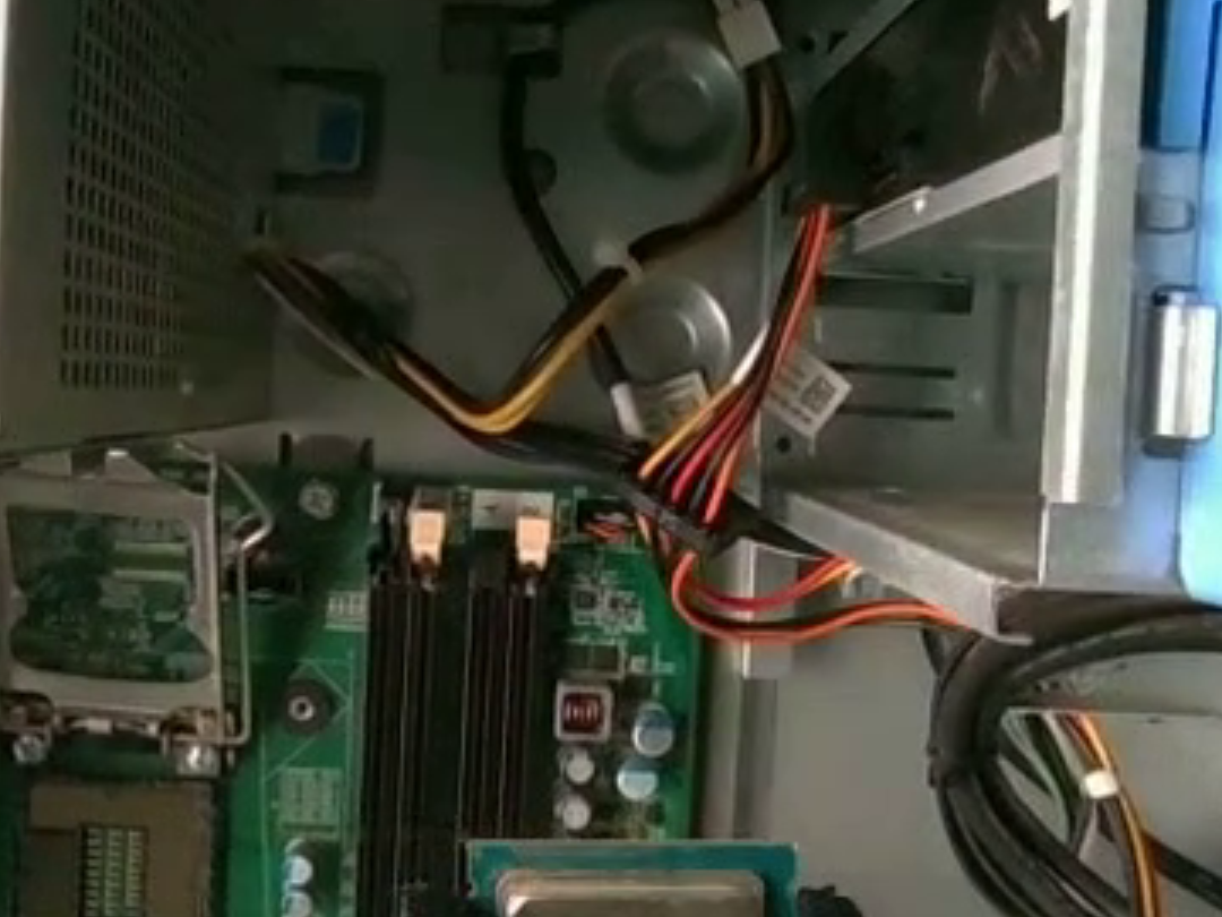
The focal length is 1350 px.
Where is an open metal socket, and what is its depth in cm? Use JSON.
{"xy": [120, 867], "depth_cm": 27.6}
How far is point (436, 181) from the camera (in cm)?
28.5
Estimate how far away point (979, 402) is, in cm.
28.3
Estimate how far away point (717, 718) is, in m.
0.289
